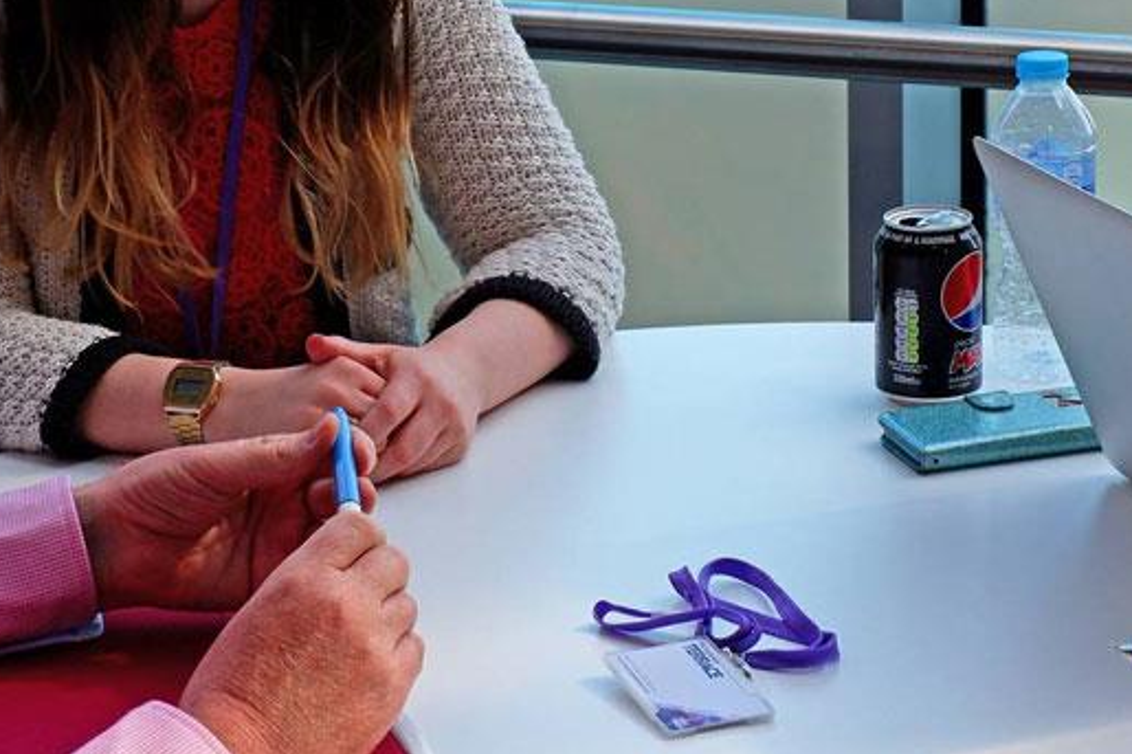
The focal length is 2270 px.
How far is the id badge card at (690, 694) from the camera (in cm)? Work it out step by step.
Endpoints: (607, 656), (773, 716)
Physical size: about 10.2 cm
Apparent size = sqrt((773 - 607)^2 + (716 - 656)^2) = 177 px
Distance from the camera = focal length * physical size / apparent size = 2270 * 10.2 / 177 = 130.8 cm
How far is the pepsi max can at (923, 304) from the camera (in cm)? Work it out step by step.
Endpoints: (929, 205), (929, 401)
Physical size: about 15.2 cm
Apparent size = 401 - 205 = 196 px
Distance from the camera = focal length * physical size / apparent size = 2270 * 15.2 / 196 = 176.0 cm
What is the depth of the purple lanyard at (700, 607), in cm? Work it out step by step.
Endpoints: (595, 602), (839, 657)
Physical size: about 15.2 cm
Apparent size = sqrt((839 - 595)^2 + (657 - 602)^2) = 250 px
Distance from the camera = focal length * physical size / apparent size = 2270 * 15.2 / 250 = 138.0 cm
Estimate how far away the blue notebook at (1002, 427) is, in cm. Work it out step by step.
Endpoints: (882, 444), (1088, 414)
Physical size: about 15.4 cm
Apparent size = sqrt((1088 - 882)^2 + (444 - 414)^2) = 208 px
Distance from the camera = focal length * physical size / apparent size = 2270 * 15.4 / 208 = 168.1 cm
